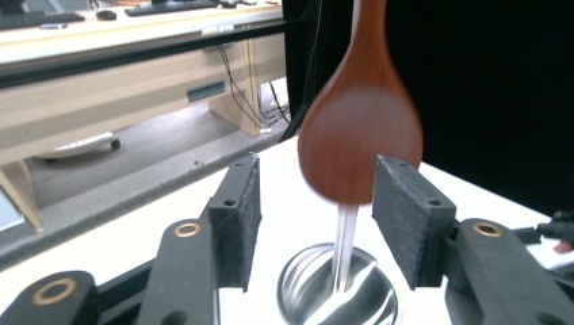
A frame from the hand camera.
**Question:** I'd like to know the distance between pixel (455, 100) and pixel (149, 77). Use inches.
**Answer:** Around 47.0 in

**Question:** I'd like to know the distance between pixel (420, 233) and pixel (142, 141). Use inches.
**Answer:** Around 76.7 in

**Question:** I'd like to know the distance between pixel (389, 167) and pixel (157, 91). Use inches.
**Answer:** Around 56.3 in

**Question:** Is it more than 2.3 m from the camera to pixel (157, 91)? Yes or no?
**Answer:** No

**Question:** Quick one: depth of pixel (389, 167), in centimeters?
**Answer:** Around 9.6 cm

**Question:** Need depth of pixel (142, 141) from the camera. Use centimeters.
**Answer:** Around 178.8 cm

